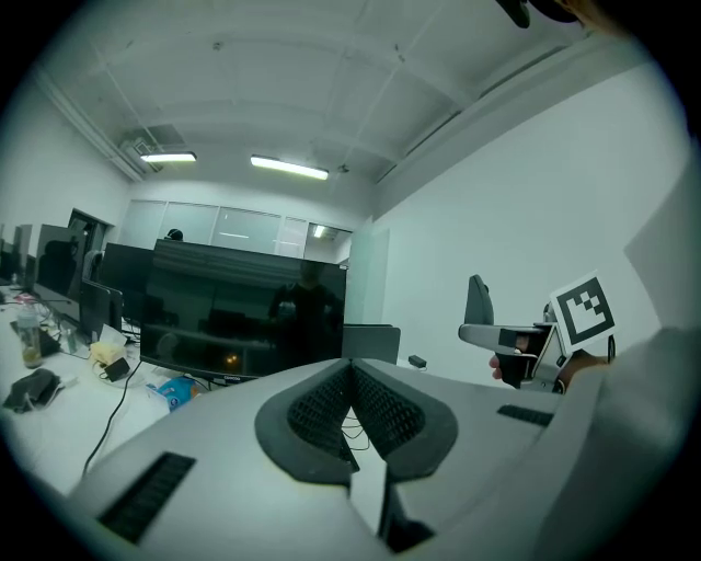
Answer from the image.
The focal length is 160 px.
In camera coordinates, point x=223, y=261 has a depth of 1.4 feet.
The vector from point x=479, y=183 to point x=401, y=181 has a length of 7.6 feet.
The z-distance from the camera to point x=401, y=181 is 10.5 feet.
Point x=454, y=197 is at a depth of 5.0 feet.
When point x=222, y=153 and point x=463, y=265 are compared by camera distance, the farther is point x=222, y=153.
Taking depth into account, point x=463, y=265 and point x=454, y=197 are 2.5 feet apart.
